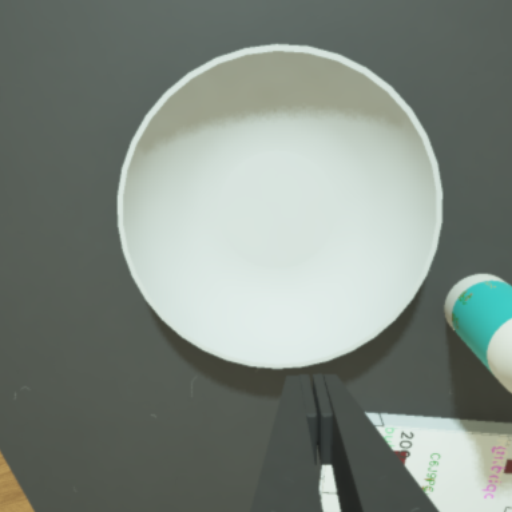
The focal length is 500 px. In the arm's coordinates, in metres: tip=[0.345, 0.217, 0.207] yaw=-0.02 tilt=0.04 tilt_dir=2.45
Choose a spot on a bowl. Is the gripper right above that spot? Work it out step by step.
Bowl: pixel (280, 206)
Where the gripper would land: (287, 220)
Gap right in the image ≈ -0.005 m
Gap up in the image ≈ 0.010 m
Image right, in the arm's axes = (cos(yaw), sin(yaw)) = (cos(-0.02), sin(-0.02)) = (1.000, -0.020)
Image up, in the arm's axes = (-sin(yaw), cos(yaw)) = (0.020, 1.000)
Move = gap right * image right + gap up * image up = -0.005 * (1.000, -0.020) + 0.010 * (0.020, 1.000) = (-0.005, 0.010) m
Goal = tip + move = (0.345, 0.217) + (-0.005, 0.010) = (0.340, 0.227) m
Length of the move = sqrt((-0.005)^2 + 0.010^2) = 0.011 m
Lined up (within 0.02 m)? 0.011 < 0.02, so yes
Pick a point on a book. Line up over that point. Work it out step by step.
Book: pixel (481, 484)
Where the gripper would land: (287, 220)
Gap right in the image ≈ 0.140 m
Gap up in the image ≈ -0.200 m
Image right, in the arm's axes = (cos(yaw), sin(yaw)) = (cos(-0.02), sin(-0.02)) = (1.000, -0.020)
Image up, in the arm's axes = (-sin(yaw), cos(yaw)) = (0.020, 1.000)
Move = gap right * image right + gap up * image up = 0.140 * (1.000, -0.020) + (-0.200) * (0.020, 1.000) = (0.136, -0.203) m
Goal = tip + move = (0.345, 0.217) + (0.136, -0.203) = (0.481, 0.014) m
Length of the move = sqrt(0.136^2 + (-0.203)^2) = 0.244 m
Lined up already (within 0.02 m)? 0.244 >= 0.02, so no
